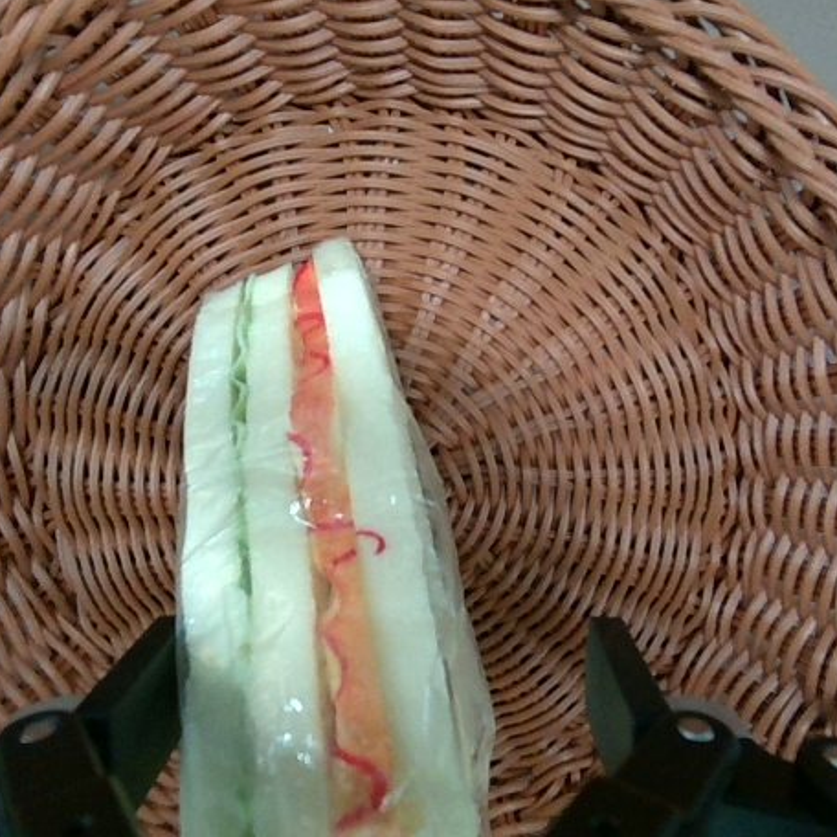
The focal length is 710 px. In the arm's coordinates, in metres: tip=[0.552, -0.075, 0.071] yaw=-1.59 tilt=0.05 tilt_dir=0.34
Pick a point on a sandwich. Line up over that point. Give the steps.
Sandwich: pixel (325, 599)
Going straight down, the gripper lands at: (396, 634)
Gap right in the picture ≈ -0.012 m
Gap up in the picture ≈ 0.016 m
Picture right, in the arm's axes = (cos(yaw), sin(yaw)) = (cos(-1.59), sin(-1.59)) = (-0.019, -1.000)
Picture up, in the arm's axes = (-sin(yaw), cos(yaw)) = (1.000, -0.019)
Move = gap right · picture right + gap up · picture up = -0.012 · (-0.019, -1.000) + 0.016 · (1.000, -0.019) = (0.016, 0.012) m
Goal = tip + move = (0.552, -0.075) + (0.016, 0.012) = (0.568, -0.063) m
Length of the move = √(0.016² + 0.012²) = 0.02000 m
Lined up to begin with (within 0.02 m)? 0.02000 ≥ 0.02, so no
